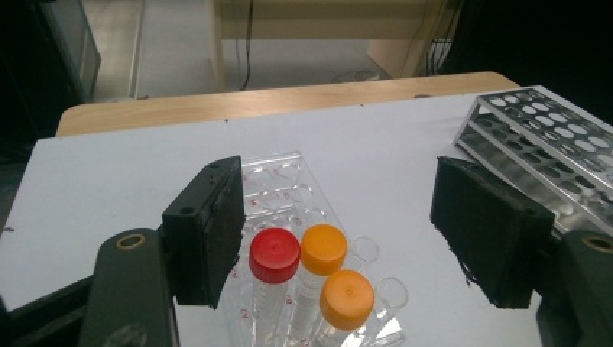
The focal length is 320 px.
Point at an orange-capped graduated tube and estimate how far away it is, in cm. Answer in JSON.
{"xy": [347, 292], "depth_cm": 12.3}
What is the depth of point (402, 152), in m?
0.394
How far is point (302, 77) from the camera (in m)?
1.941
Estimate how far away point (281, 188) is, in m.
0.231
